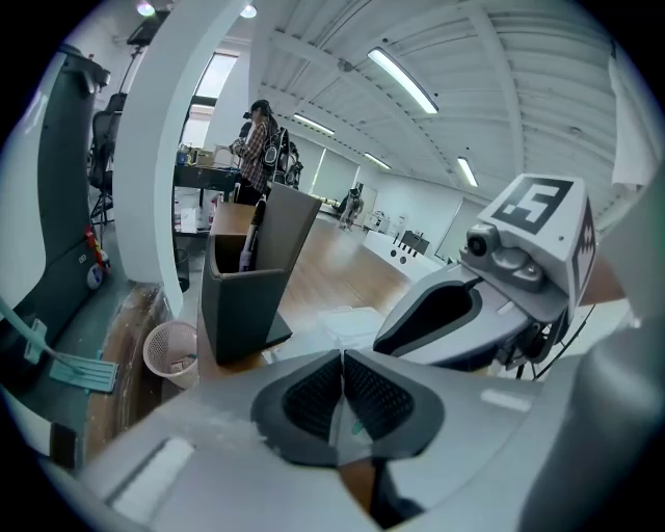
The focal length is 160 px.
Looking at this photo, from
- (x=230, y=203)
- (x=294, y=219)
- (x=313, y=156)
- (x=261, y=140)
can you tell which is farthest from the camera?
(x=313, y=156)

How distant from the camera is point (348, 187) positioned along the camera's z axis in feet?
17.012

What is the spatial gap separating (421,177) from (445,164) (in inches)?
51.87

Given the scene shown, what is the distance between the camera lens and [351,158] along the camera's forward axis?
4.717 meters

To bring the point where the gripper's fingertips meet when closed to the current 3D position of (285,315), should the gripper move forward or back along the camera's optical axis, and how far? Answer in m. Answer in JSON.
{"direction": "forward", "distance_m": 0.097}

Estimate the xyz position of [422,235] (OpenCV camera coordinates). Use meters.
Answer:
(2.619, -1.045, 4.382)

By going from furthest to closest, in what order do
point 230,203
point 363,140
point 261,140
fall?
1. point 363,140
2. point 261,140
3. point 230,203

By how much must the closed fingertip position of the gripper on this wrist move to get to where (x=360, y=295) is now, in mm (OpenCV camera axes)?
(42, 2, 217)

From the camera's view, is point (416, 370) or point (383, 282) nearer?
point (416, 370)

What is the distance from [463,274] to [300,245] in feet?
0.458

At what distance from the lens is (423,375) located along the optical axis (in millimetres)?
63

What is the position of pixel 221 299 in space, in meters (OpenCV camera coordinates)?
(-0.080, 0.021, 0.095)

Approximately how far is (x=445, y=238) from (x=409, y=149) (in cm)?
261.8

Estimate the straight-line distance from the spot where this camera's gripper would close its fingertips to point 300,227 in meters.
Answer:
0.091

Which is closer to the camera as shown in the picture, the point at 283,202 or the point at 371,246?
the point at 283,202

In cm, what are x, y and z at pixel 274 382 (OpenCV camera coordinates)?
(-3.0, 5.6, 6.4)

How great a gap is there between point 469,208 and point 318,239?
4940 millimetres

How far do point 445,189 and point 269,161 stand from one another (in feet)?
15.658

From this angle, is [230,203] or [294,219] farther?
[230,203]

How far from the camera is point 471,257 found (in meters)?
0.111

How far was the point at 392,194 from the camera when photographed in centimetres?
492.9

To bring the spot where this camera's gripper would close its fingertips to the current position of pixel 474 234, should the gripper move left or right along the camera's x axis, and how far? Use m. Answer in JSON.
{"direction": "right", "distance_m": 0.103}

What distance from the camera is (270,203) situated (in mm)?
146

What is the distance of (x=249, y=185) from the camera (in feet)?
4.335

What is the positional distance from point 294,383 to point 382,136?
4.677m

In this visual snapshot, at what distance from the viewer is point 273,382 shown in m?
0.064

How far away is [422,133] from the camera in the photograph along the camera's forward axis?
2233 mm
